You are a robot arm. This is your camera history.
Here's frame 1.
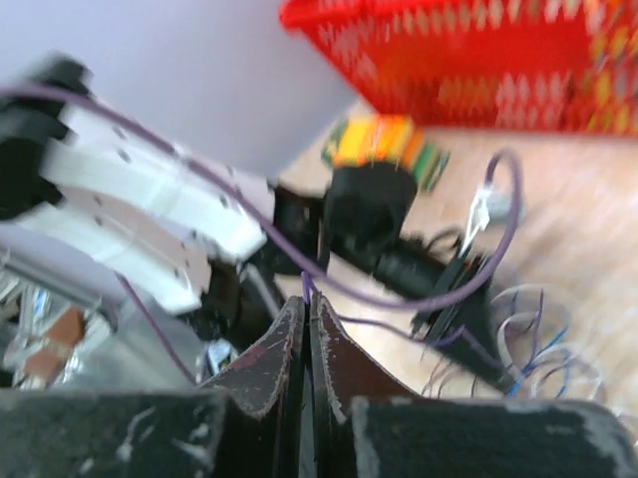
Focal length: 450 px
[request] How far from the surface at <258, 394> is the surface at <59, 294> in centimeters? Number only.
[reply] 84.6
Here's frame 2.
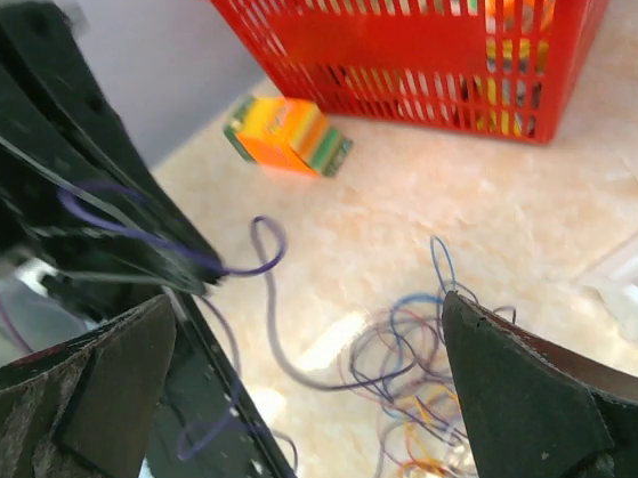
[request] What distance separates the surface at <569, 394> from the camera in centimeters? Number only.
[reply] 7.7
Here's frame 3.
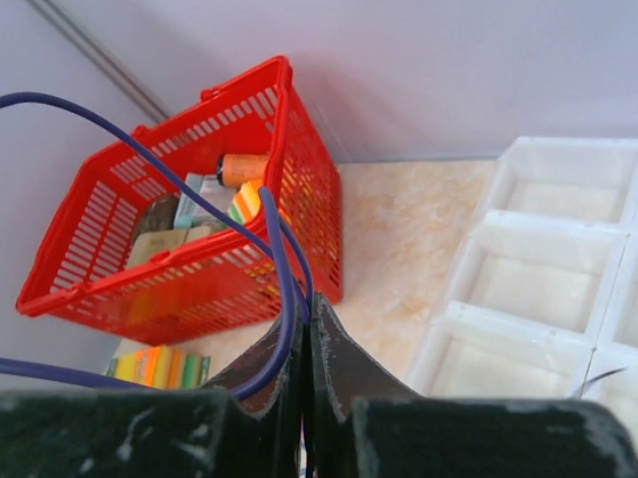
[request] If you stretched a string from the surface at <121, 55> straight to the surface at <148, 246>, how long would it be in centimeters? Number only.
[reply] 39.7
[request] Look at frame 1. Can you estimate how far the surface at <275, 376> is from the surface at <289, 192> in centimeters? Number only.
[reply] 35.7
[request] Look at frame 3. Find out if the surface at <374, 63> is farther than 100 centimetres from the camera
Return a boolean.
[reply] False
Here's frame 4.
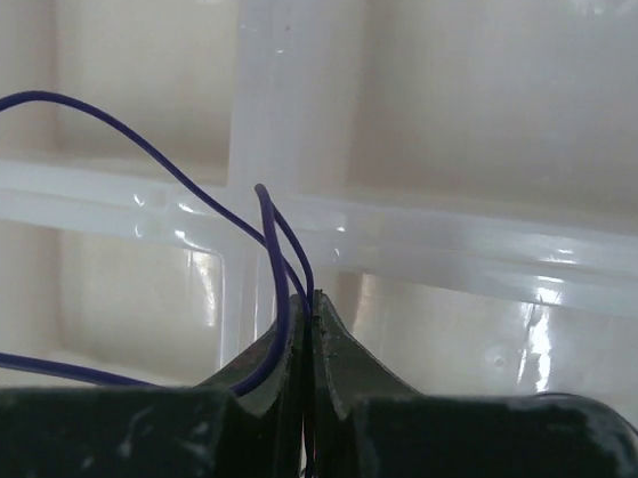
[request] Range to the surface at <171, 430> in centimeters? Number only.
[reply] 3.2
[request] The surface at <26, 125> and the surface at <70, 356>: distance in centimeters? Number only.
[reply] 13.5
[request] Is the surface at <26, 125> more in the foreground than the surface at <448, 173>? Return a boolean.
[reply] False
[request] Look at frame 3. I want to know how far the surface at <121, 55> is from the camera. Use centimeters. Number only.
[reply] 83.8
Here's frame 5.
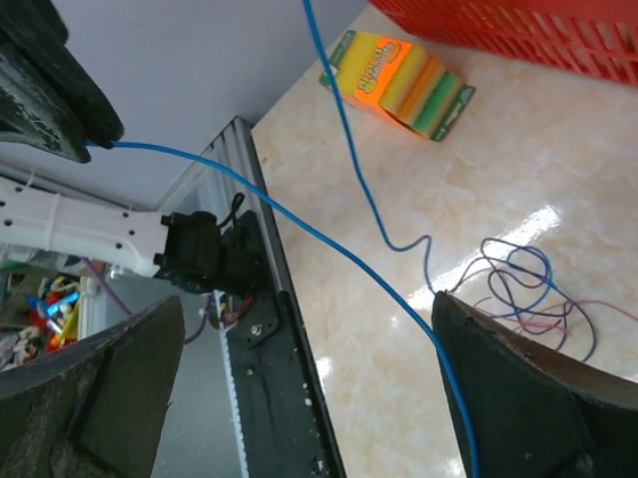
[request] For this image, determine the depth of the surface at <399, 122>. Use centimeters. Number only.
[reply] 48.0
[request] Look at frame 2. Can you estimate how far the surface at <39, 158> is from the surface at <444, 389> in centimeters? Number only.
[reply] 38.3
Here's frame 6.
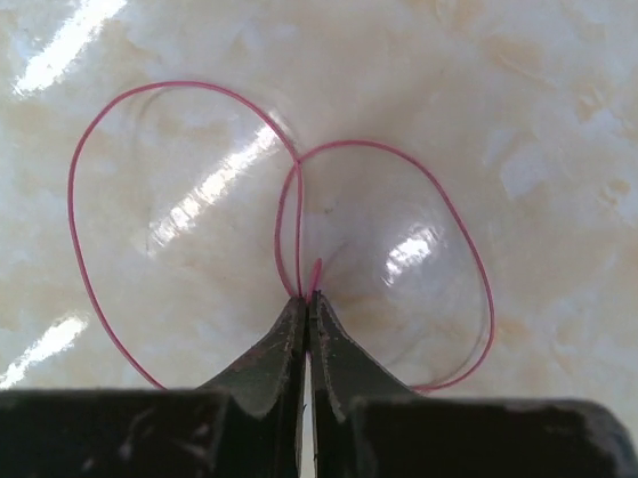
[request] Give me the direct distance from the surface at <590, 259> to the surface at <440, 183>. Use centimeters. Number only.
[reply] 5.8
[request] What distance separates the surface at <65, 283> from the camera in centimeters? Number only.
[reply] 15.1
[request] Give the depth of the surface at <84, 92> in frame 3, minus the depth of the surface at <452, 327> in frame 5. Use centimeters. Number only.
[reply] 70.6
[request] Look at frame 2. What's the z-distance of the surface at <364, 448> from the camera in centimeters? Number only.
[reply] 42.0
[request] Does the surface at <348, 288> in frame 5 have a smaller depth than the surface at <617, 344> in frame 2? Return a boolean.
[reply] False
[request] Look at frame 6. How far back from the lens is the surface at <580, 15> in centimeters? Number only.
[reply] 12.6
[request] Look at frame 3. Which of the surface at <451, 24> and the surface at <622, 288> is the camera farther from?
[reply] surface at <451, 24>
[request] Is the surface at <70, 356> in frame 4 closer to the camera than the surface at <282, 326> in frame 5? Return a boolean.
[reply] True
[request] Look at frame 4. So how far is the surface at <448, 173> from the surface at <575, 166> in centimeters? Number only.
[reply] 5.0
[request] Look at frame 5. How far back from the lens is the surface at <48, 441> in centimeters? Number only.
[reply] 7.2
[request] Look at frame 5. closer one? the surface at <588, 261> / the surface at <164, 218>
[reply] surface at <588, 261>
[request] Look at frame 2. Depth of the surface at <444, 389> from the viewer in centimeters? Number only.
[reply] 42.1
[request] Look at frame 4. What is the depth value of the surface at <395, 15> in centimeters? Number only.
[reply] 18.9
